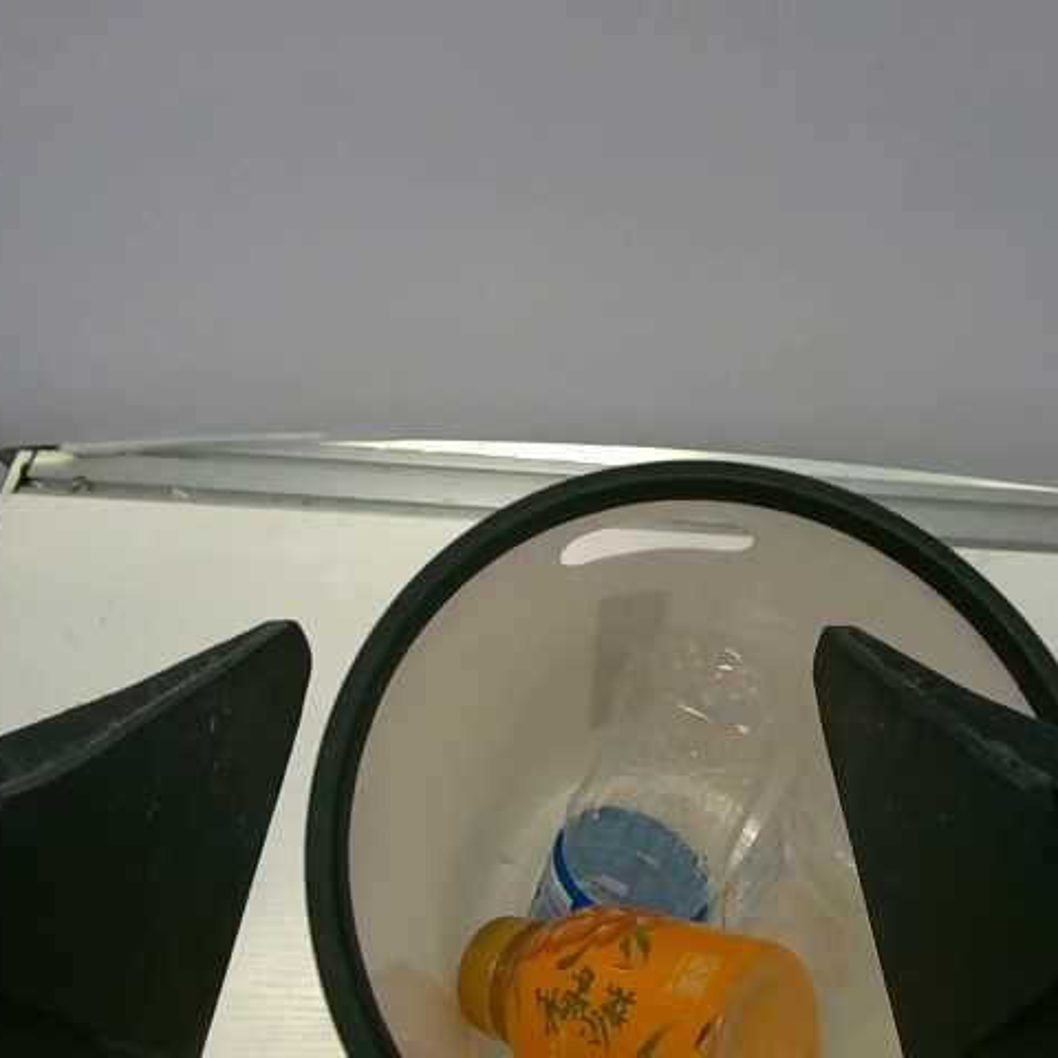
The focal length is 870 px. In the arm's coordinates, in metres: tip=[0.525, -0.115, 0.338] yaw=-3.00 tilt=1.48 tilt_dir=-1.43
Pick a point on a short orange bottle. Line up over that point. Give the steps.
Short orange bottle: at (624, 981)
Where the gripper would land: (551, 945)
Gap right in the picture: about 0.021 m
Gap up in the picture: about -0.036 m
Picture right, in the arm's axes = (cos(yaw), sin(yaw)) = (cos(-3.00), sin(-3.00)) = (-0.990, -0.141)
Picture up, in the arm's axes = (-sin(yaw), cos(yaw)) = (0.141, -0.990)
Move = gap right * picture right + gap up * picture up = 0.021 * (-0.990, -0.141) + (-0.036) * (0.141, -0.990) = (-0.026, 0.033) m
Goal = tip + move = (0.525, -0.115) + (-0.026, 0.033) = (0.499, -0.082) m
Length of the move = sqrt((-0.026)^2 + 0.033^2) = 0.042 m
Already lined up (within 0.02 m)? 0.042 >= 0.02, so no
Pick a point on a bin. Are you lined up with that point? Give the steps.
Bin: at (472, 706)
Where the gripper would land: (551, 945)
Gap right in the picture: about -0.025 m
Gap up in the picture: about 0.034 m
Picture right, in the arm's axes = (cos(yaw), sin(yaw)) = (cos(-3.00), sin(-3.00)) = (-0.990, -0.141)
Picture up, in the arm's axes = (-sin(yaw), cos(yaw)) = (0.141, -0.990)
Move = gap right * picture right + gap up * picture up = -0.025 * (-0.990, -0.141) + 0.034 * (0.141, -0.990) = (0.030, -0.030) m
Goal = tip + move = (0.525, -0.115) + (0.030, -0.030) = (0.555, -0.145) m
Length of the move = sqrt(0.030^2 + (-0.030)^2) = 0.042 m
Lined up (within 0.02 m)? 0.042 >= 0.02, so no
